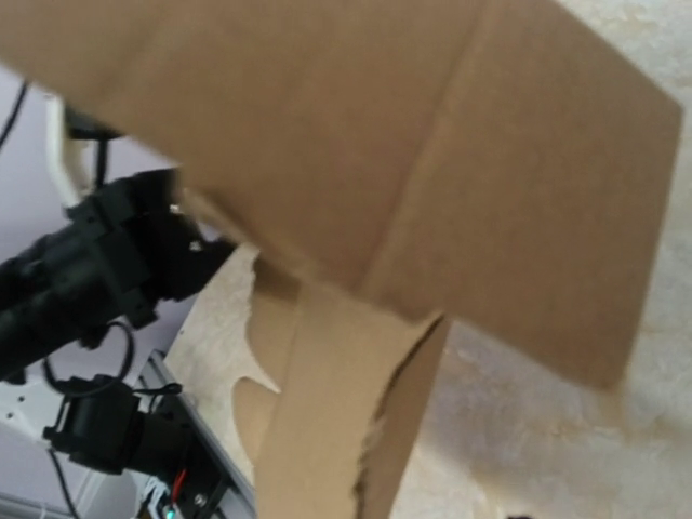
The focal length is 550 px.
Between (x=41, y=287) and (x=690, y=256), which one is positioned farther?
(x=690, y=256)

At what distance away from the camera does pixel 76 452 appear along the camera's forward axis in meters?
0.457

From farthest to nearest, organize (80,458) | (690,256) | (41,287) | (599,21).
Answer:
(80,458) > (599,21) > (690,256) > (41,287)

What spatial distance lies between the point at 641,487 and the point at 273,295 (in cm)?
22.1

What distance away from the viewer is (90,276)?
257 mm

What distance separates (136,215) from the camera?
24.4cm

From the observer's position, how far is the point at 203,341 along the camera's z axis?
0.659m

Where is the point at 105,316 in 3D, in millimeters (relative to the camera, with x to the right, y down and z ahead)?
(-120, 29, 269)

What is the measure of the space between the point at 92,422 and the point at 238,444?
0.139m

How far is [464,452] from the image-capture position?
33.8 cm

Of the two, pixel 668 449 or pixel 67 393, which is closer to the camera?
pixel 668 449

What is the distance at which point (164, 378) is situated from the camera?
2.258 feet

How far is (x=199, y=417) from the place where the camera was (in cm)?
58.6

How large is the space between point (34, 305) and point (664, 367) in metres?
0.331

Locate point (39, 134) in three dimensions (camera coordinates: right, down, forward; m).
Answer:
(-0.363, -0.151, 0.608)

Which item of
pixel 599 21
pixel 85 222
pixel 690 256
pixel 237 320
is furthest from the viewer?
pixel 237 320

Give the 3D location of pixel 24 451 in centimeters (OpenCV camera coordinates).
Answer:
(-43.7, 26.5, 67.7)

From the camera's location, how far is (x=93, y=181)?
0.879ft

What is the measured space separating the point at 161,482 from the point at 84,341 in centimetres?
37.2

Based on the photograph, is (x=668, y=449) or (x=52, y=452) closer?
(x=668, y=449)

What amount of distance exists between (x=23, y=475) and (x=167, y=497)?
0.287 m

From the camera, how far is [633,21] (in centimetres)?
38.9

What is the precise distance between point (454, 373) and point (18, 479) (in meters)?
0.654
